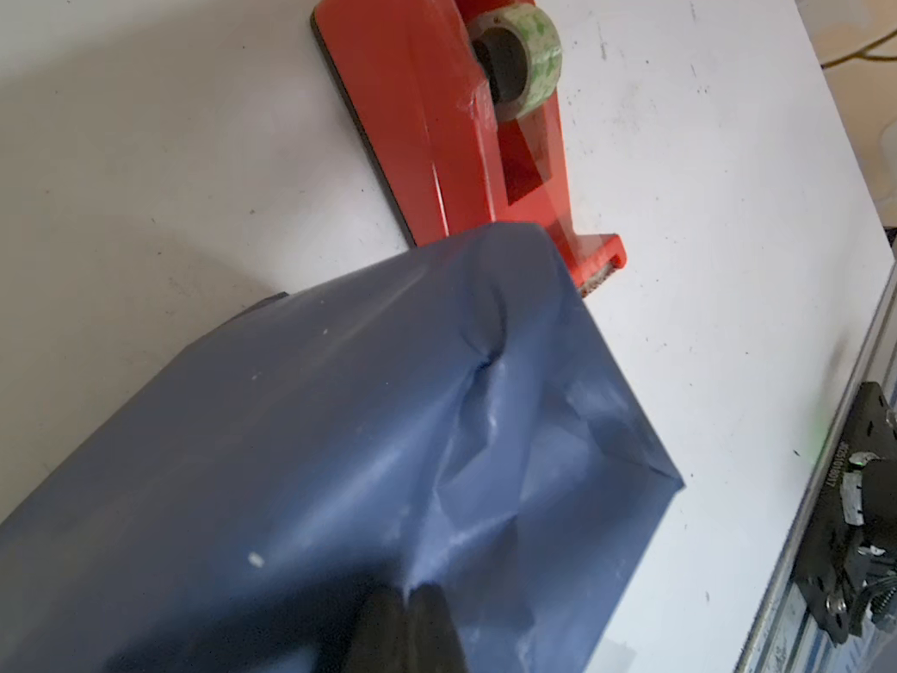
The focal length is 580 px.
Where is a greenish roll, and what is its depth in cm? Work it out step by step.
Position in the image: (514, 34)
Edges: (486, 71), (560, 45)
Apparent span = sqrt((560 - 486)**2 + (71 - 45)**2) = 78 px
Physical span ~ 2.8 cm
Depth = focal length * physical span / apparent span = 580 * 2.8 / 78 = 20.8 cm
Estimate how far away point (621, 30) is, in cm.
36.5
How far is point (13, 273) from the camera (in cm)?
17.8
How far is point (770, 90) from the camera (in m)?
0.468
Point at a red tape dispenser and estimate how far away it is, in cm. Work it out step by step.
Position in the image: (439, 40)
Edges: (372, 159), (559, 73)
Apparent span = sqrt((559 - 372)**2 + (159 - 73)**2) = 206 px
Physical span ~ 7.9 cm
Depth = focal length * physical span / apparent span = 580 * 7.9 / 206 = 22.2 cm
